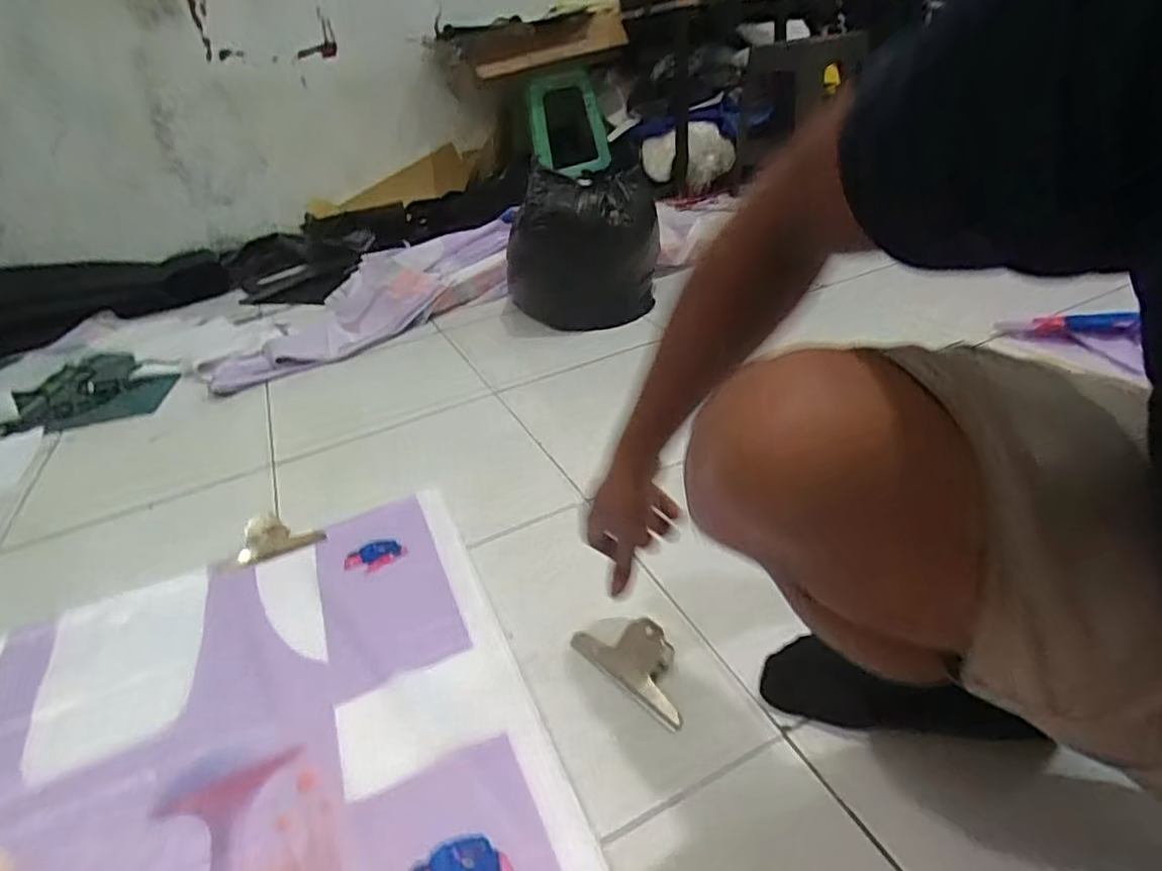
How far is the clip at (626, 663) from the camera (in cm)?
62.7
